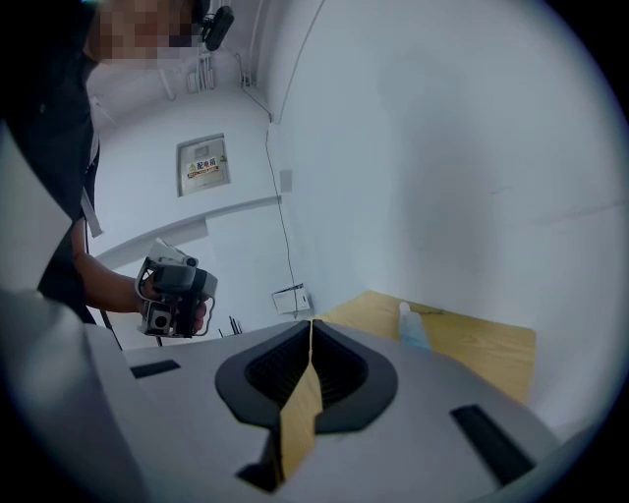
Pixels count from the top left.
If I drew a straight line from pixel (407, 286) to the point @ (413, 329), how long would it be?
=> 23.2 cm.
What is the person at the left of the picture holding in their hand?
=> It is a grey and black handheld device with a lens-like round opening on it.
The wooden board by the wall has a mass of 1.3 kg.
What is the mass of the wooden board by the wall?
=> The wooden board has a mass of 1.3 kg.
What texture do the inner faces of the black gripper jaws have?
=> They are ribbed, with rows of thin parallel ridges.
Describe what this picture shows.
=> A fisheye view past a grey and black gripper shows a white-walled room with a wooden surface holding a pale tube-like object, a person at the left holding a device, and a metal panel on the far wall.
